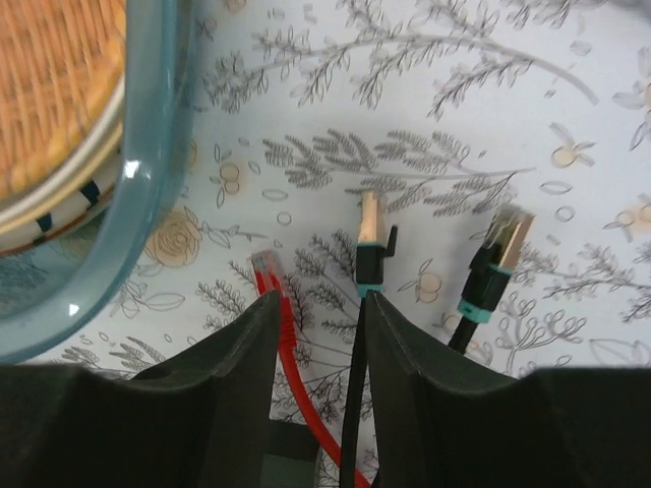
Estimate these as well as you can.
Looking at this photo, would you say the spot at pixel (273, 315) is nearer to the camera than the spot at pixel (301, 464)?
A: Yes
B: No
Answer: A
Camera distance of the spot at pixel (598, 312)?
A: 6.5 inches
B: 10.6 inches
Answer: A
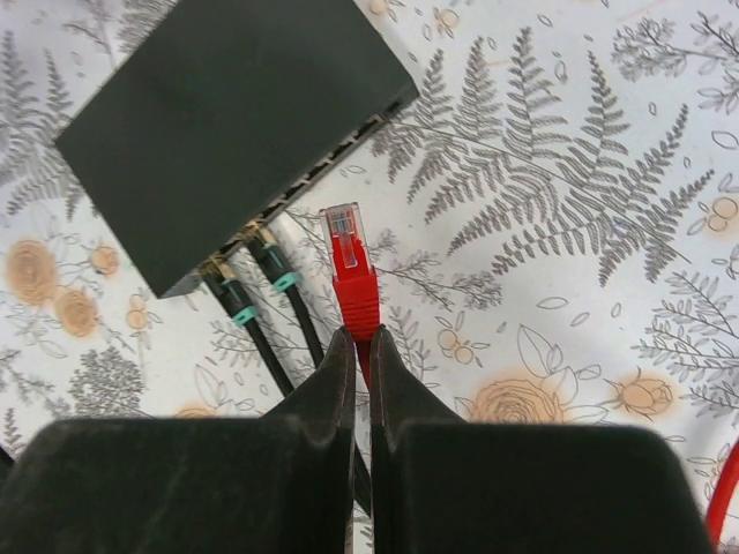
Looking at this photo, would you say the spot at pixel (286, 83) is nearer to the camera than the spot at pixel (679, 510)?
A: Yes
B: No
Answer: B
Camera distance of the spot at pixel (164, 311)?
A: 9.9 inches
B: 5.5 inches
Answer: A
